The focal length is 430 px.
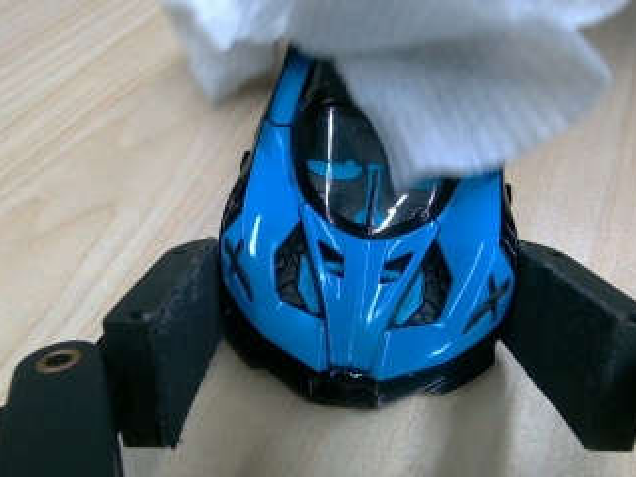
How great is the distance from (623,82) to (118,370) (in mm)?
191

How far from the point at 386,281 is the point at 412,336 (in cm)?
1.1

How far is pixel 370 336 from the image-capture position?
0.079 m

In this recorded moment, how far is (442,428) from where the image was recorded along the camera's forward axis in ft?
0.320

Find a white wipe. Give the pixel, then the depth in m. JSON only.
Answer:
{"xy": [438, 90], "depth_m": 0.090}

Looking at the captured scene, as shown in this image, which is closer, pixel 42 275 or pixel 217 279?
pixel 217 279

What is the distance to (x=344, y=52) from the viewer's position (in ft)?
0.320

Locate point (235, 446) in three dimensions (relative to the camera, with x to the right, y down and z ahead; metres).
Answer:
(-0.018, 0.046, 0.096)

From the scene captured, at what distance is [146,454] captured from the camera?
8.9cm

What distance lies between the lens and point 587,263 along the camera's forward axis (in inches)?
4.72

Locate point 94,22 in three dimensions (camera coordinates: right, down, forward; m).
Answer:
(-0.092, -0.089, 0.178)

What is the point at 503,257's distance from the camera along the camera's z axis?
83 millimetres

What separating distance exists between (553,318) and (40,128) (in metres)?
0.161

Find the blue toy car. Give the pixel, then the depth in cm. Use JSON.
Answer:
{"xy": [368, 289], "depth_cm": 8.1}

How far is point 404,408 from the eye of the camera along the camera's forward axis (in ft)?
0.328

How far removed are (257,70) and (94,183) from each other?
0.065 m

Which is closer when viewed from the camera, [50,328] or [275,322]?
[275,322]

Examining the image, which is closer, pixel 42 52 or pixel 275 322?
pixel 275 322

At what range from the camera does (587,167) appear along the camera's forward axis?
139 mm
